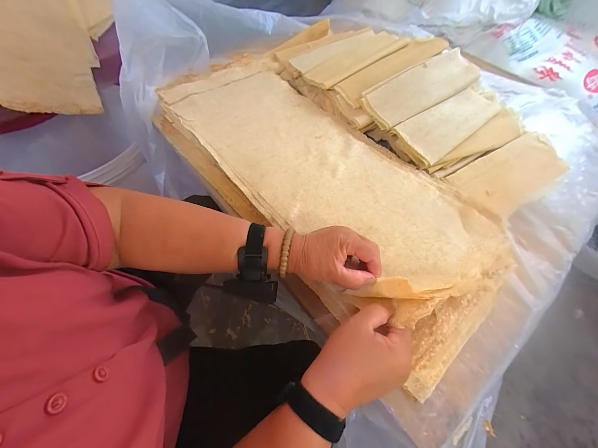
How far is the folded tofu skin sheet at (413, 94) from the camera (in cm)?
54.9
